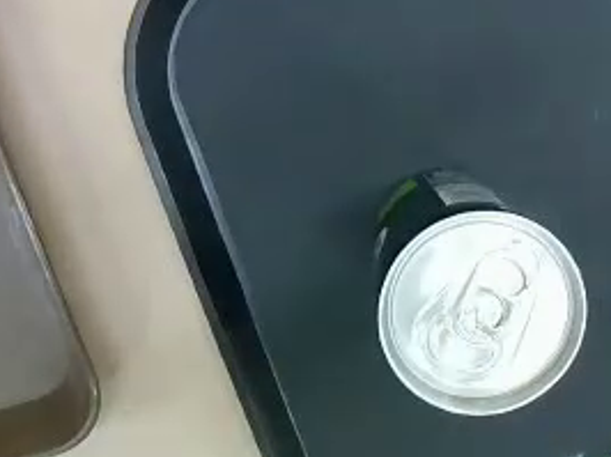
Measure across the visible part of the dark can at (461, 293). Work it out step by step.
Actual size ≈ 5.2 cm
Edge pixels: (377, 293), (584, 293)
Apparent size = 584 − 377 = 207 px
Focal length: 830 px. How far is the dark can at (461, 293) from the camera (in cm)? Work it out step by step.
Distance = focal length × actual size ÷ apparent size = 830 × 5.2 ÷ 207 = 20.9 cm
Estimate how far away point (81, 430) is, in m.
0.32
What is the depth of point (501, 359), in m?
0.20
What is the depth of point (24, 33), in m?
0.31
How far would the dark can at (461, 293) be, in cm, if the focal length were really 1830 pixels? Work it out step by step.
Distance = focal length × actual size ÷ apparent size = 1830 × 5.2 ÷ 207 = 46.0 cm
